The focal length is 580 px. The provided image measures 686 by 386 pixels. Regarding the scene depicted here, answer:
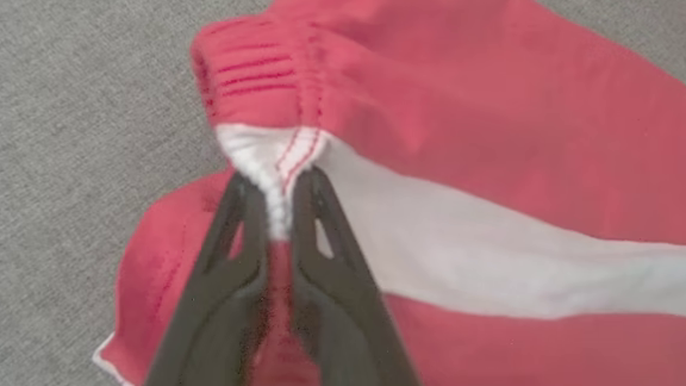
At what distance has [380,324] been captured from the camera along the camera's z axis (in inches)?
2.93

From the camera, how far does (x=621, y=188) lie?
20.6cm

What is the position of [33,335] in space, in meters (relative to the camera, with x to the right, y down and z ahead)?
(-0.090, 0.042, 0.166)

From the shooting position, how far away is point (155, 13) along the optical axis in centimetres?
20.2

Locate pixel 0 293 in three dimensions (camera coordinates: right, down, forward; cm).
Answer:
(-10.1, 3.0, 16.5)

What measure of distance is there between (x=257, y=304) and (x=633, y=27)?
0.26m

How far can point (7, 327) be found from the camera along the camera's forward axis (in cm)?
16.4

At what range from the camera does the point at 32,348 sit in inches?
6.50

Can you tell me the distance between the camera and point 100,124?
7.31 inches

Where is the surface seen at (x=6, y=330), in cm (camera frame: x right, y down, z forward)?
(-9.8, 4.1, 16.4)

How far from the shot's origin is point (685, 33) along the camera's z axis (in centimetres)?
28.2

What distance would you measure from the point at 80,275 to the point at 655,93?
0.21 meters

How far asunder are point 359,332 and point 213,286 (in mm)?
20

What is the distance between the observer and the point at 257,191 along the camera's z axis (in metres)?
0.09

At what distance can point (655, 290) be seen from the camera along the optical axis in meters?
0.20

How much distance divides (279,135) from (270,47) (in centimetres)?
1.8
